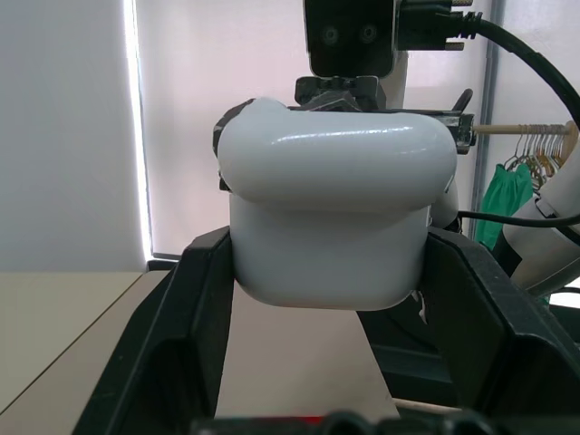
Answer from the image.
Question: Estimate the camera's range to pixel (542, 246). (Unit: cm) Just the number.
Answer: 28.9

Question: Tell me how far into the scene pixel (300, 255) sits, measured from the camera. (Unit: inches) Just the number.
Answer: 3.5

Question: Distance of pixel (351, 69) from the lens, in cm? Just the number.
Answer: 15.8

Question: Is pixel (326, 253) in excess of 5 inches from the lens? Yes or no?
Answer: No

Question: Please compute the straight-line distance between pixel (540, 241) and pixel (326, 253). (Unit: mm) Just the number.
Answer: 280

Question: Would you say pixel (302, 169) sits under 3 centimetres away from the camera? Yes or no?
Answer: No

